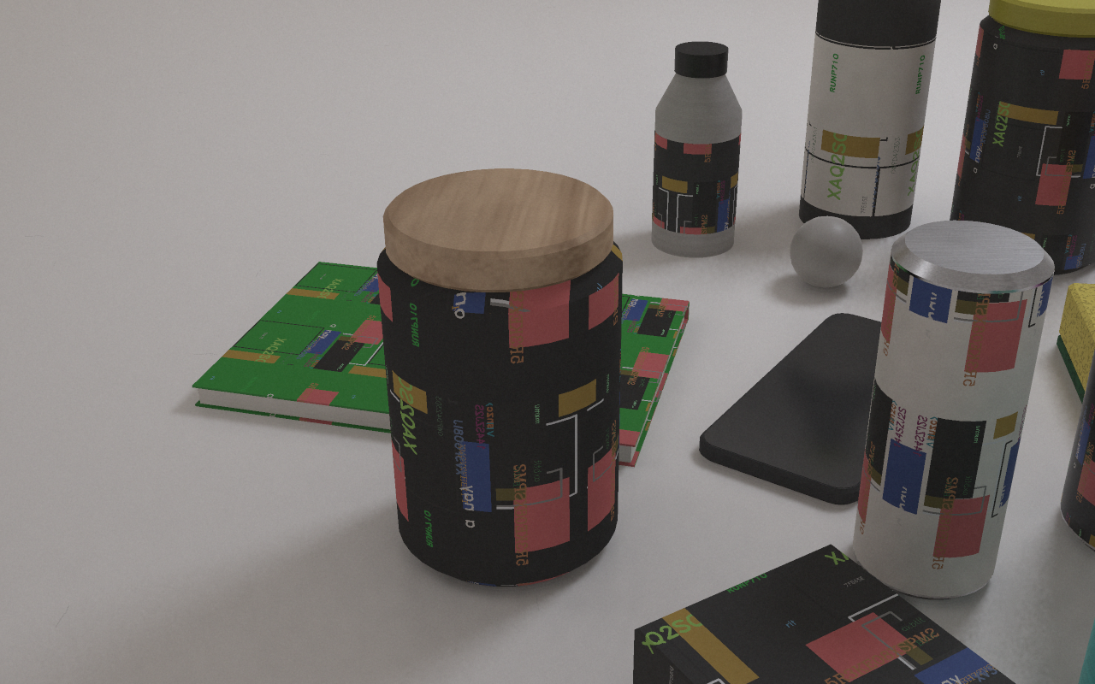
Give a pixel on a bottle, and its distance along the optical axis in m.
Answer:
(696,156), 0.708 m

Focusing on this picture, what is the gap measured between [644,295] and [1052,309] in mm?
220

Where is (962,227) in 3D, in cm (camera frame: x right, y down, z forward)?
(14.5, -4.0, 43.4)

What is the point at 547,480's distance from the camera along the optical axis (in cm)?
44.7

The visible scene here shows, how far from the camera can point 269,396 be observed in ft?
1.899

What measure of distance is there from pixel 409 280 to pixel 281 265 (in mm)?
329

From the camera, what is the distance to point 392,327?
43.8cm

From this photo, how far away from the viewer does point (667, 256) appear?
2.426 ft

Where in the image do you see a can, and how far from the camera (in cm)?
(949, 404), 42.1 cm

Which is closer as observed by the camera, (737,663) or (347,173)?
(737,663)

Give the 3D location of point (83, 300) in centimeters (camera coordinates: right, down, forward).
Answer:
(-25.9, -2.3, 69.6)

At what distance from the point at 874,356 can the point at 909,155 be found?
18.4 centimetres

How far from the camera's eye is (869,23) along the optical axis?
699 mm

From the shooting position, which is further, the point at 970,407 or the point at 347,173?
the point at 347,173

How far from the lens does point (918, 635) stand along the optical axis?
39.2 cm

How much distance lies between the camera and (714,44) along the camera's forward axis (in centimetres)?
71.1

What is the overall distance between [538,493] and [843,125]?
0.380 metres

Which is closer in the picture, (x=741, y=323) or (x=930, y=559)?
(x=930, y=559)

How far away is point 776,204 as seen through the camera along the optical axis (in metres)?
0.810
